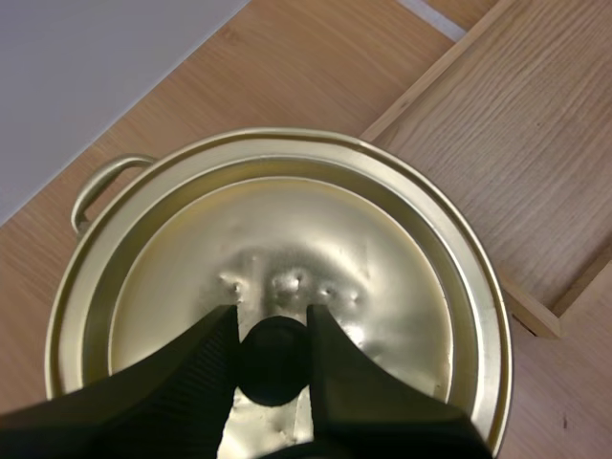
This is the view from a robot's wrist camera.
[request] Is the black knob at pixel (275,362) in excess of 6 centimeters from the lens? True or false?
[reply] true
